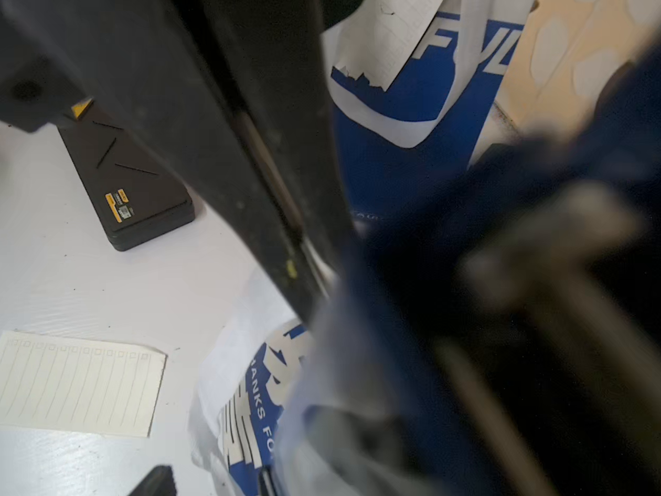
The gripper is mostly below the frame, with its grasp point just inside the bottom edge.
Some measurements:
Question: how far in front of the tool tip is the thin white receipt at (57, 382), along the approach
Roughly is fine.
Answer: ~17 cm

Question: Give the lateral move that would center the gripper on the thin white receipt at (57, 382). Roughly is fine.
Answer: left 20 cm

